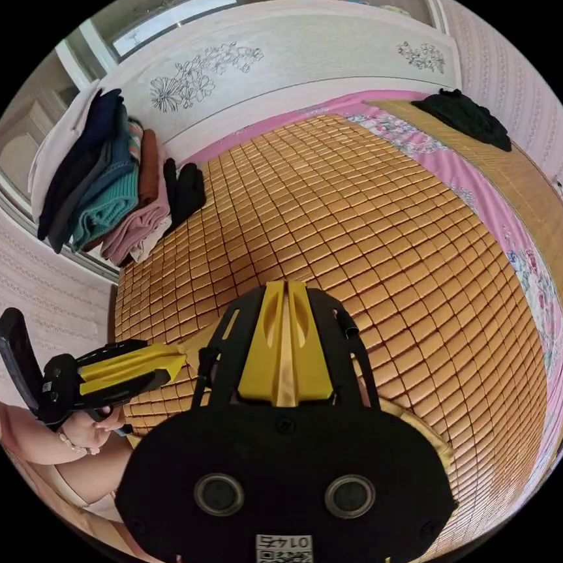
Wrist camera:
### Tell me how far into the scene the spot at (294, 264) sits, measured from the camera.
The scene depth at the spot at (294, 264) is 30.9 cm.

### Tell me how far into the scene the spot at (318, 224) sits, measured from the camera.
The scene depth at the spot at (318, 224) is 32.8 cm.

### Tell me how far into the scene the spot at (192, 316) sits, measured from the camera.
The scene depth at the spot at (192, 316) is 31.9 cm.

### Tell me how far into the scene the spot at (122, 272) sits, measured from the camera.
The scene depth at the spot at (122, 272) is 44.8 cm.

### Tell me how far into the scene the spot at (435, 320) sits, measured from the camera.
The scene depth at the spot at (435, 320) is 21.2 cm.

